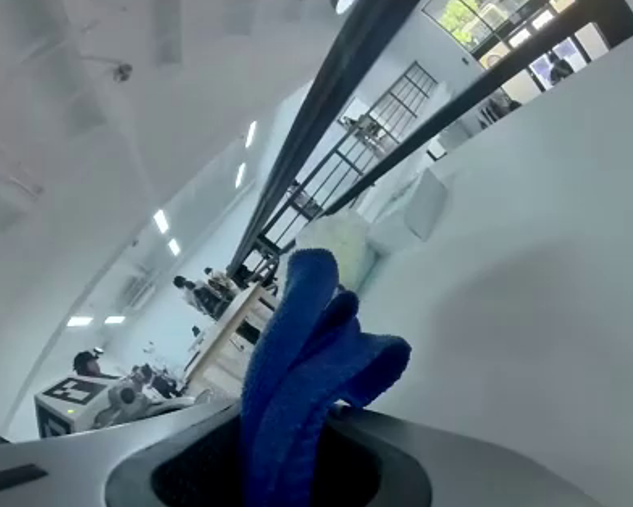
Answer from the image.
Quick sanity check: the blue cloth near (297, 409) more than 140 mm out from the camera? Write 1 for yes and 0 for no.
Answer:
0
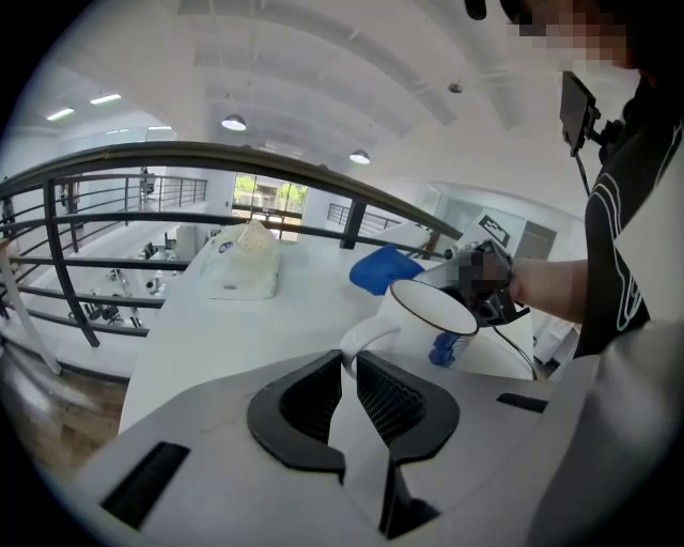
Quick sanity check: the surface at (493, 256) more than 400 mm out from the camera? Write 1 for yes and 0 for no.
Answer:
0
